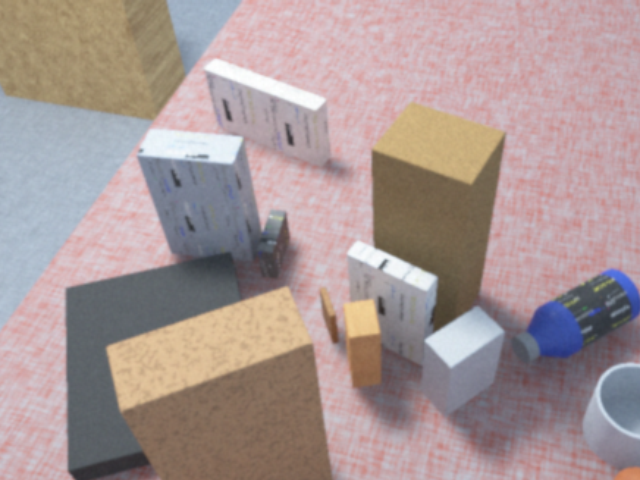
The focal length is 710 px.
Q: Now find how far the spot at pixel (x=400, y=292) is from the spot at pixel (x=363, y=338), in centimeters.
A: 6
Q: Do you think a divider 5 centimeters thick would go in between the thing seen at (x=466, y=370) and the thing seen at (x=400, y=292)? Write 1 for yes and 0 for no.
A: 0
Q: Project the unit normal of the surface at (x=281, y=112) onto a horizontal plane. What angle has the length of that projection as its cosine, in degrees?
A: 0
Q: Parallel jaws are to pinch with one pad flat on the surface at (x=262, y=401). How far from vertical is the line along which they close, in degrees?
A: 90
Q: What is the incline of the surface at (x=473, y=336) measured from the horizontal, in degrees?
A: 0
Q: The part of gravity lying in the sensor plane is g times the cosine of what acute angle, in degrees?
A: 48
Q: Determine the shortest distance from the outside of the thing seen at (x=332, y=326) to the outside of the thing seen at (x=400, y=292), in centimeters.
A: 2
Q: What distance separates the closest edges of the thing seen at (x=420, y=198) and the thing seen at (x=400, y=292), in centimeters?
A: 2
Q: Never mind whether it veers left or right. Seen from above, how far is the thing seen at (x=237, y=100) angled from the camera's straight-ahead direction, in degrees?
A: 52
